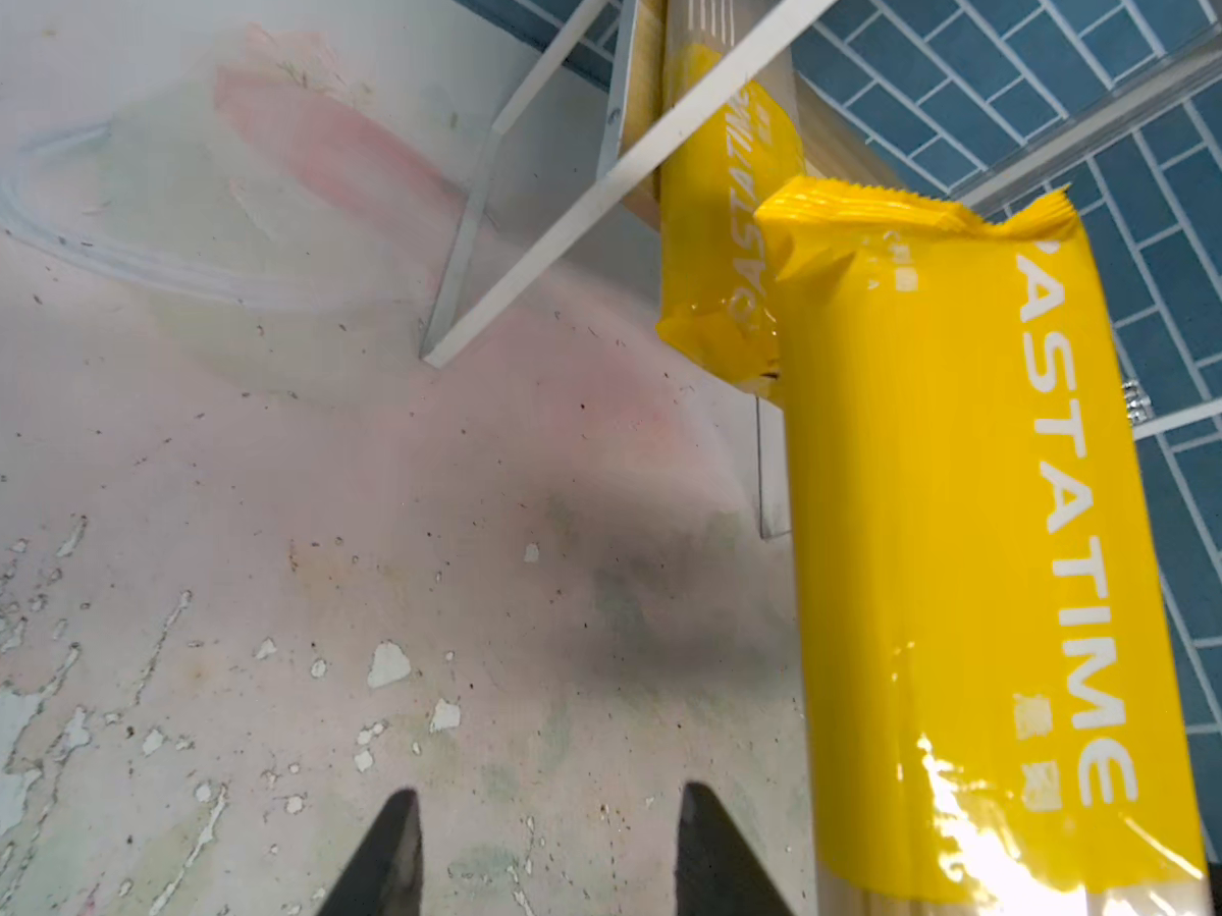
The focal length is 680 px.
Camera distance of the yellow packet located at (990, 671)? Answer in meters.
around 0.137 meters
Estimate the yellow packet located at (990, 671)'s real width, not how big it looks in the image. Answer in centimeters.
around 7.5 centimeters
